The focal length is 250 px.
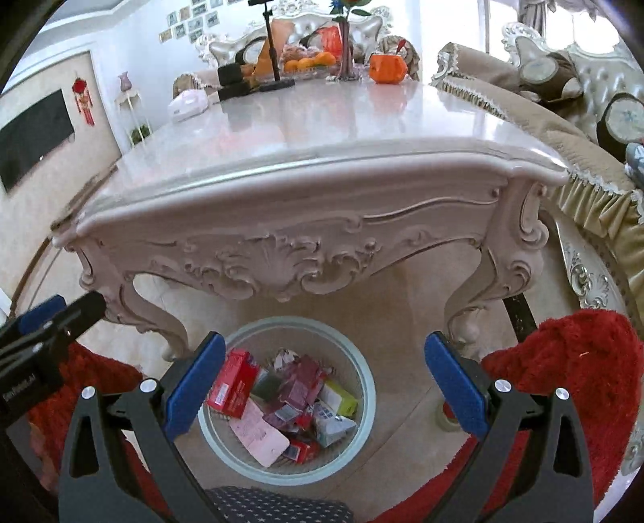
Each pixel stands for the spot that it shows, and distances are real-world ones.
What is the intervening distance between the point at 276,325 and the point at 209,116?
0.445 m

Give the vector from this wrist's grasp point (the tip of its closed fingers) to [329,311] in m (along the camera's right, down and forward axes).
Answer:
(0.007, 0.084, 0.492)

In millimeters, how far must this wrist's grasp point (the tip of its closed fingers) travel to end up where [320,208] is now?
132

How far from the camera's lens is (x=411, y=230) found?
274 mm

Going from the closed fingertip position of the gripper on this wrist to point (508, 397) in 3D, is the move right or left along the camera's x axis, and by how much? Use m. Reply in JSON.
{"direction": "right", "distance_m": 0.061}

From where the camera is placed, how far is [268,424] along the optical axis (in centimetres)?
27.8

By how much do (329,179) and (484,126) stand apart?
0.218 m

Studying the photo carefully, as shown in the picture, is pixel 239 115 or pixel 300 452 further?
pixel 239 115

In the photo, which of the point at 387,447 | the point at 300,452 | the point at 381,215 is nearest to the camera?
the point at 381,215

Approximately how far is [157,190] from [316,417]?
0.330 metres

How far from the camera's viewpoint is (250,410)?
0.988 ft

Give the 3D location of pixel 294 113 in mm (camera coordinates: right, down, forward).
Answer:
(-42, -200, 283)

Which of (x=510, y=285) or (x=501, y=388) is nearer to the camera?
(x=501, y=388)

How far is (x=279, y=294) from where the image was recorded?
0.324 meters

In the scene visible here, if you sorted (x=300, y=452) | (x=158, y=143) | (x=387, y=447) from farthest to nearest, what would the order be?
(x=387, y=447), (x=158, y=143), (x=300, y=452)

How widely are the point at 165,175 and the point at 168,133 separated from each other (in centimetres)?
30.9

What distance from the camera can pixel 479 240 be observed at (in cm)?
29.8

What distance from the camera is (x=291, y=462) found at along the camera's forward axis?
271mm

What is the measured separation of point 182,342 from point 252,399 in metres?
0.301

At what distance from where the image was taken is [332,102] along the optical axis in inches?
12.20

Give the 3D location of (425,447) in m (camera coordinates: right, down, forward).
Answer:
(0.201, 0.374, 0.370)

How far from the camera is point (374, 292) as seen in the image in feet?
2.114

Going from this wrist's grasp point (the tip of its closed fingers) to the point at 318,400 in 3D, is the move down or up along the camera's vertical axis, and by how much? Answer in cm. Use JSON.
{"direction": "down", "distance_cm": 17.3}

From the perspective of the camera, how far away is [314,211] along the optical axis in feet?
0.746

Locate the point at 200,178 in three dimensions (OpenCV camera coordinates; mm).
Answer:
(-105, -71, 176)

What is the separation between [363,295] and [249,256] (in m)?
0.425

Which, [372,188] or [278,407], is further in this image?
[278,407]
